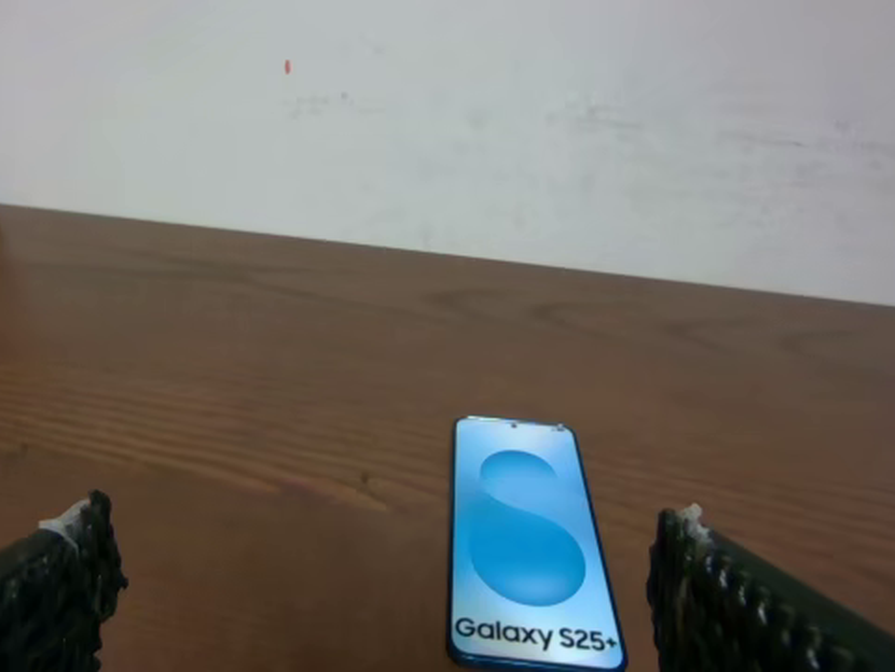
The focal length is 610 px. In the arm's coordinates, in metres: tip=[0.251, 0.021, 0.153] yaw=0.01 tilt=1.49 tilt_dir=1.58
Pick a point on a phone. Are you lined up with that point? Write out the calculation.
Phone: at (532, 615)
Going straight down, the gripper lands: below the picture
Offset right in the picture ≈ 0.070 m
Offset up in the picture ≈ 0.099 m
Picture right, in the arm's axes = (cos(yaw), sin(yaw)) = (cos(0.01), sin(0.01)) = (1.000, 0.010)
Picture up, in the arm's axes = (-sin(yaw), cos(yaw)) = (-0.010, 1.000)
Move = offset right · picture right + offset up · picture up = 0.070 · (1.000, 0.010) + 0.099 · (-0.010, 1.000) = (0.069, 0.100) m
Target = tip + move = (0.251, 0.021) + (0.069, 0.100) = (0.320, 0.121) m
Length of the move = √(0.069² + 0.100²) = 0.121 m
Lined up (within 0.02 m)? 0.121 ≥ 0.02, so no
